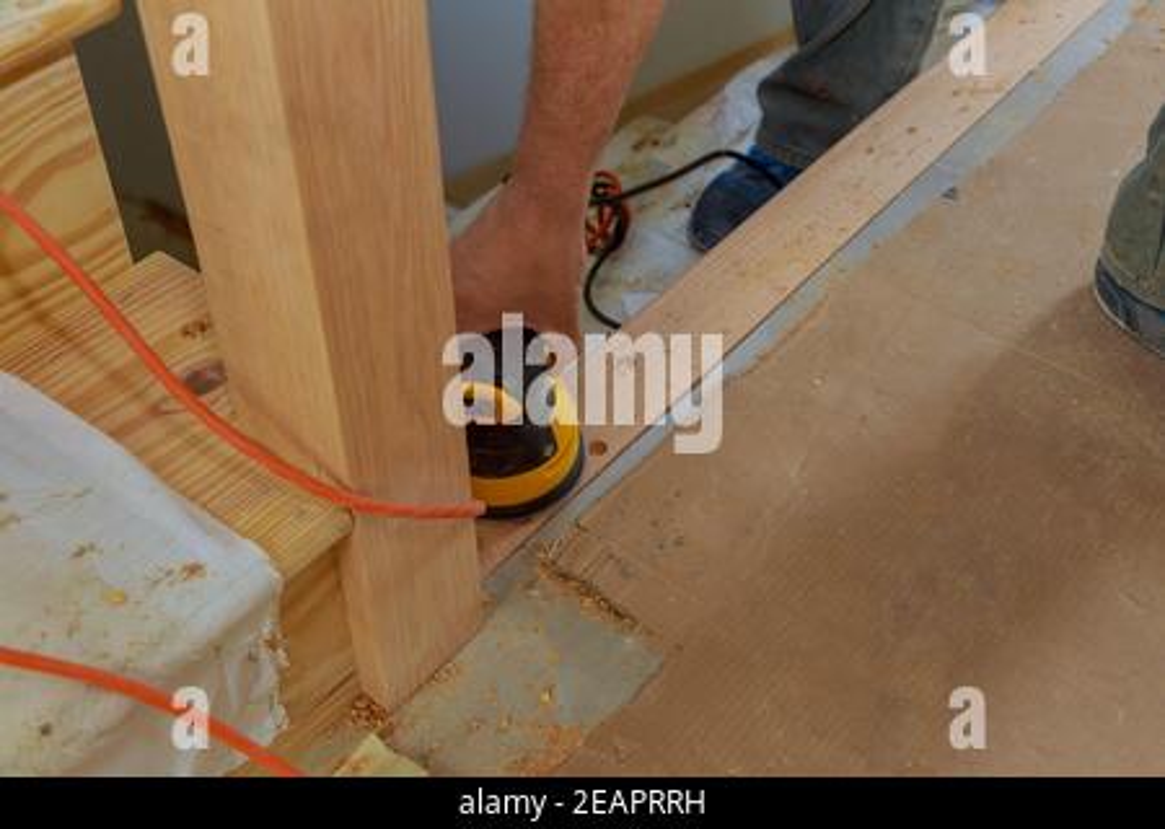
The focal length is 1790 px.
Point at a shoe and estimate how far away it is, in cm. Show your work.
Pixel: (736, 198)
Endpoints: (689, 239), (780, 161)
Size in pixels = √((780 − 689)² + (239 − 161)²) = 120 px
Physical size ≈ 13.7 cm
Distance from the camera = focal length × physical size ÷ size in pixels = 1790 × 13.7 ÷ 120 = 204.4 cm
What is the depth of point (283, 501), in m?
1.322
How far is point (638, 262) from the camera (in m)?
2.156
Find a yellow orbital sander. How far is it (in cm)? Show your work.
Pixel: (521, 441)
Endpoints: (524, 332), (529, 514)
Size in pixels = √((529 − 524)² + (514 − 332)²) = 182 px
Physical size ≈ 15.3 cm
Distance from the camera = focal length × physical size ÷ size in pixels = 1790 × 15.3 ÷ 182 = 150.5 cm
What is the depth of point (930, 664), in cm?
145.2
